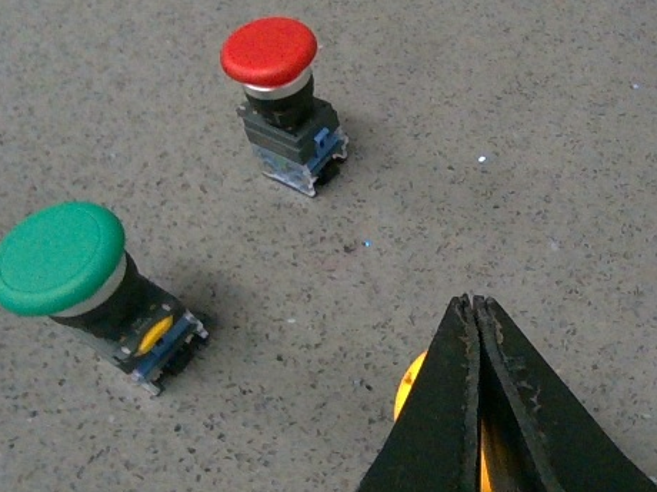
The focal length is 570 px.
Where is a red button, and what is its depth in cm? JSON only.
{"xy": [267, 52], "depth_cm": 22.0}
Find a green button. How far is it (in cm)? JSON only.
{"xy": [57, 257], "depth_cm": 16.6}
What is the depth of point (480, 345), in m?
0.08
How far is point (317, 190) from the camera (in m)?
0.28
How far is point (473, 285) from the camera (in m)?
0.24
